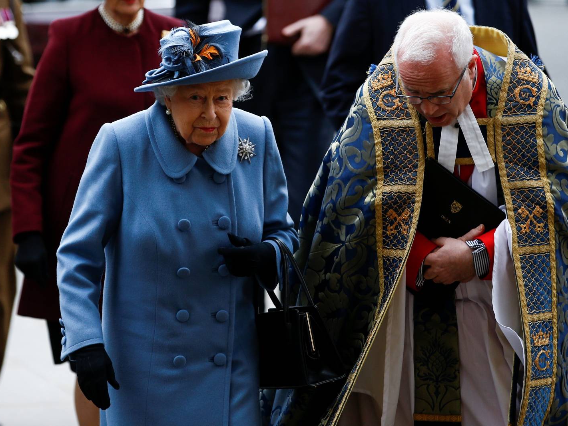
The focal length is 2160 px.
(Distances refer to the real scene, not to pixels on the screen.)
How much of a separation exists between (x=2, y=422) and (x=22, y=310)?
1.77 meters

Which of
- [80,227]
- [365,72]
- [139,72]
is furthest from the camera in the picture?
[365,72]

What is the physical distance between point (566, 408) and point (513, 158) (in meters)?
0.85

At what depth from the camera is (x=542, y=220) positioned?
701 cm

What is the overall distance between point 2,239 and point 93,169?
4014 millimetres

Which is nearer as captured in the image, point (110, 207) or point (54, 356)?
point (110, 207)

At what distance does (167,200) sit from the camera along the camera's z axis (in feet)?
20.3

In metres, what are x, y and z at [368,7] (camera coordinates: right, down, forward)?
(0.39, -0.94, 9.90)

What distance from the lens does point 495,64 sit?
7205mm

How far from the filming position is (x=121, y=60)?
828cm

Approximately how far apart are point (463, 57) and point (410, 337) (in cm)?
119

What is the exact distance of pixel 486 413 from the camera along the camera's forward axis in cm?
747

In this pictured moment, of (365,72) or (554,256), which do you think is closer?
(554,256)

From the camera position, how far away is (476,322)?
7.42 m

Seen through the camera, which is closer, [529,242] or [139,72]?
[529,242]

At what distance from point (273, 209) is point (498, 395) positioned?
116cm

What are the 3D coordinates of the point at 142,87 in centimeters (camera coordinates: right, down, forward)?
(-40, -36, 613)

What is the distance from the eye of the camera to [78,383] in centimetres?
592

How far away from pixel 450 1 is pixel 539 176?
2.64 metres

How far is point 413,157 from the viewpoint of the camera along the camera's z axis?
714 centimetres

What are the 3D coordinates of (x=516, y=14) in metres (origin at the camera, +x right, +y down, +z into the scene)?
(1.04, -0.89, 9.61)

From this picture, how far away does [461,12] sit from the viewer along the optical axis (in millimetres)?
9506

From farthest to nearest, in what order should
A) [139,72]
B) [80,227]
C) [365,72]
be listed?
[365,72], [139,72], [80,227]
